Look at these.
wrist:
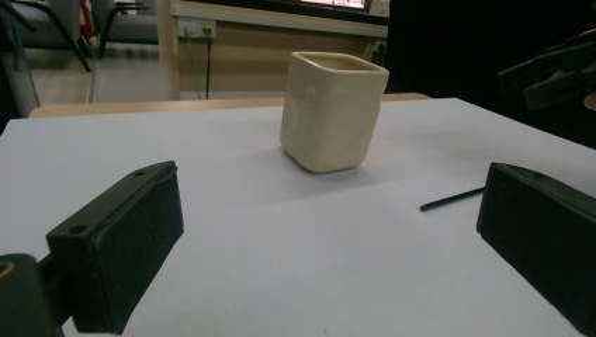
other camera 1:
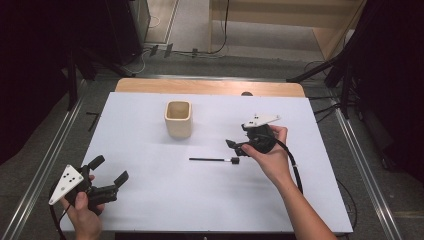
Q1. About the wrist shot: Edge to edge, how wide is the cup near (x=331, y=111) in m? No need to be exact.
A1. 0.10

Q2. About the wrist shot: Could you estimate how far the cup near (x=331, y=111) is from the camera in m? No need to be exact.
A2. 0.28

